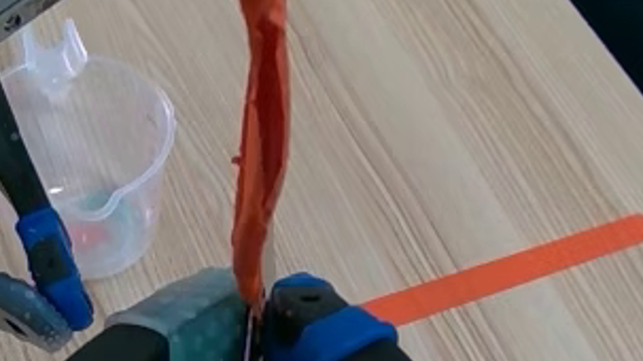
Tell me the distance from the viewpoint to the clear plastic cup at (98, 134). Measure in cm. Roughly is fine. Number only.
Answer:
49
